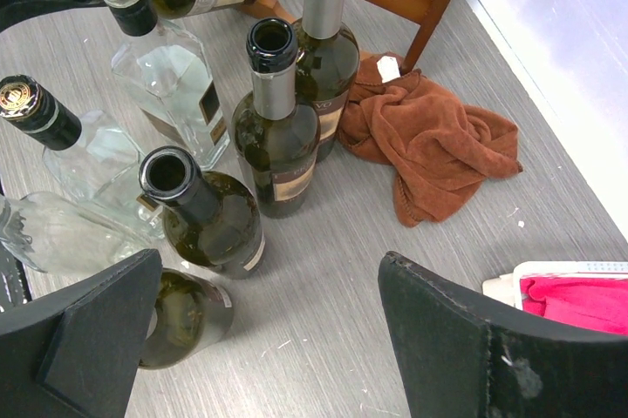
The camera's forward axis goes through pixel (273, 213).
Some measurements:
Q: where's the wine bottle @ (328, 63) relative to the fingertips? xyz in cm, axes x right, y down, z forward
A: [4.7, -14.0, 15.4]
